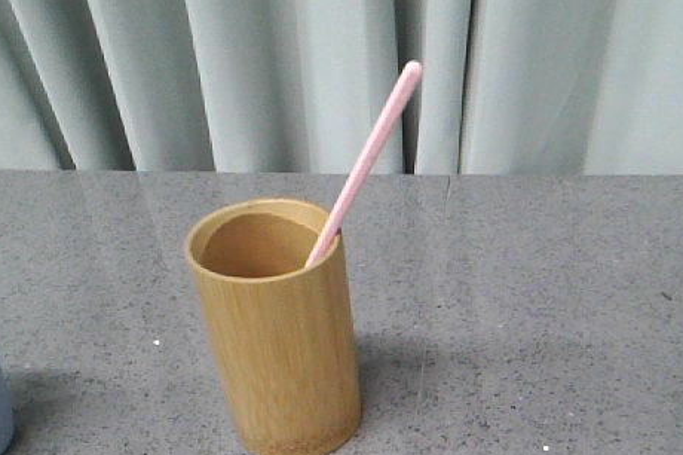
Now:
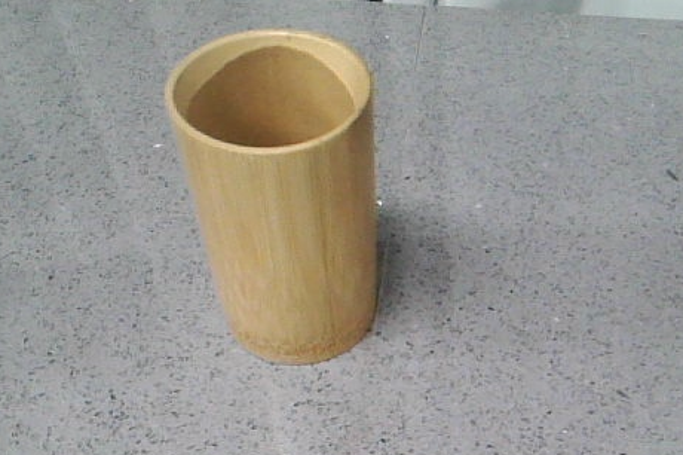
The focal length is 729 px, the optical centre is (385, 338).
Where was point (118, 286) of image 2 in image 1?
[200, 399]
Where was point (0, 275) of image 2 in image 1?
[105, 395]
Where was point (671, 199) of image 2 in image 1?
[667, 315]
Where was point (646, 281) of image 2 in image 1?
[648, 381]
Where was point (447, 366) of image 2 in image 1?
[477, 454]
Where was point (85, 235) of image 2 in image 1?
[174, 362]
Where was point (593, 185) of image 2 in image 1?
[597, 306]
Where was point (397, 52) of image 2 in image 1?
[427, 211]
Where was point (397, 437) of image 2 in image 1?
out of view
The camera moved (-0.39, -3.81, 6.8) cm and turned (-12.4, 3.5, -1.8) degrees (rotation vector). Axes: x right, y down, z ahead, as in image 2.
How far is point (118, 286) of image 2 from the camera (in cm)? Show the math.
In image 1: (200, 399)
Lens distortion: small
Corrected for the turn = (200, 399) rotated by (12.4, -3.5, 1.8) degrees = (151, 233)
Shift in y = 233 − 286 = -53 px
Pixels from centre = 233 − 338 = -105 px
Depth = (focal length × move down − pixels from centre × move ahead) ÷ shift = (729 × (-3.81) − (-105) × 6.8) ÷ (-53) = (-2777.49 − (-714)) ÷ (-53) = -2063.49 ÷ (-53) = 38.9 cm
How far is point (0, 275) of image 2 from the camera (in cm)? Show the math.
In image 1: (105, 395)
Lens distortion: small
Corrected for the turn = (105, 395) rotated by (12.4, -3.5, 1.8) degrees = (51, 226)
Shift in x = 51 − 0 = 51 px
Pixels from centre = 51 − 385 = -334 px
Depth = (focal length × move right − pixels from centre × move ahead) ÷ shift = (729 × (-0.39) − (-334) × 6.8) ÷ 51 = (-284.31 − (-2271.2)) ÷ 51 = 1986.89 ÷ 51 = 39.0 cm
